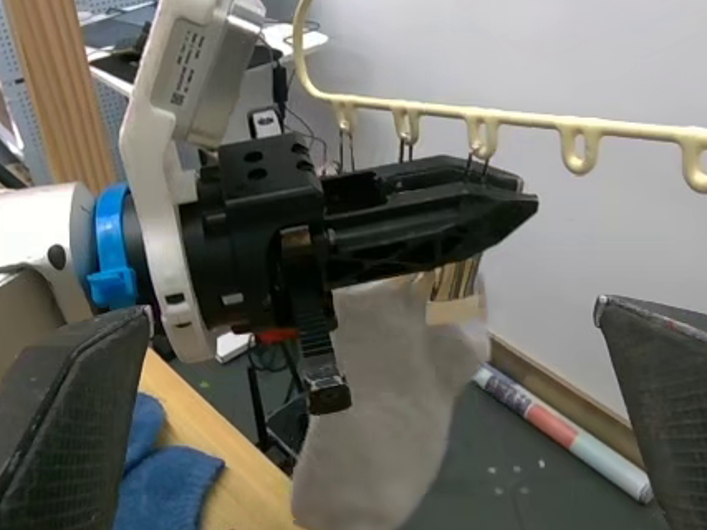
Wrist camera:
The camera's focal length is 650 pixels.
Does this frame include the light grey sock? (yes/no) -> Yes
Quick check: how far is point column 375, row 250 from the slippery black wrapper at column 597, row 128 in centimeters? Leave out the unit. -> Slippery black wrapper not found
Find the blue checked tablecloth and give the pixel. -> Not visible
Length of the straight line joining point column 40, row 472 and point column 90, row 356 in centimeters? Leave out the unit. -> 1.8
